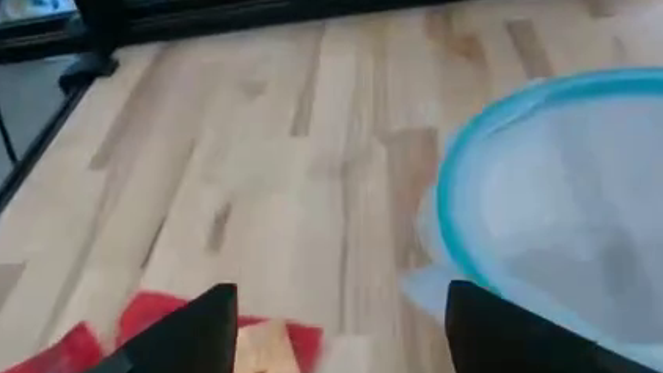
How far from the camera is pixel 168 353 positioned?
7.0cm

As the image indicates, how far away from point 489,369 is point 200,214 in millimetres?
267

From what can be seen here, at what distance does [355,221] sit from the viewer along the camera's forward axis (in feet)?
1.000

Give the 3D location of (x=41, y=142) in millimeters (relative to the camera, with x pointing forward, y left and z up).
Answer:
(428, 252, 38)

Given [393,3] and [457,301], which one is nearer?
[457,301]

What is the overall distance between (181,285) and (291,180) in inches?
3.98

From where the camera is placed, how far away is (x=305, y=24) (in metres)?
0.508

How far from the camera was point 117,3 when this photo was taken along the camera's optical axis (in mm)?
522

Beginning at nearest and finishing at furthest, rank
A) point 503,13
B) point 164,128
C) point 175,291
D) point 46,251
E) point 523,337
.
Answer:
point 523,337 < point 175,291 < point 46,251 < point 164,128 < point 503,13

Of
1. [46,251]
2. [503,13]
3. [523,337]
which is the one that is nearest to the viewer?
[523,337]

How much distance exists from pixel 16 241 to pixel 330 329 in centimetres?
23.5

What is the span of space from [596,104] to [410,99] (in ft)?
0.397

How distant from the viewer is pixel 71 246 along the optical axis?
12.73 inches

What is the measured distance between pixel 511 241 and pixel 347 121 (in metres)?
0.153

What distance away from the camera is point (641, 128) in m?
0.327

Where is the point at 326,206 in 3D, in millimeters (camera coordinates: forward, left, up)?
(317, 4, -13)

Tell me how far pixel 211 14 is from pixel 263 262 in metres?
0.322

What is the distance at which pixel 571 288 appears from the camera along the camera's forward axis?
25.2 cm

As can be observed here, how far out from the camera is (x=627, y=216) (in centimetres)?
28.0

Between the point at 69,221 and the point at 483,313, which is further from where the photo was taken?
the point at 69,221

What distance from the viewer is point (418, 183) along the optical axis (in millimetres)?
321

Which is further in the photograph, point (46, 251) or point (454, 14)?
point (454, 14)

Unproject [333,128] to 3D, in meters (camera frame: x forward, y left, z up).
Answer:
(0.376, -0.001, 0.042)
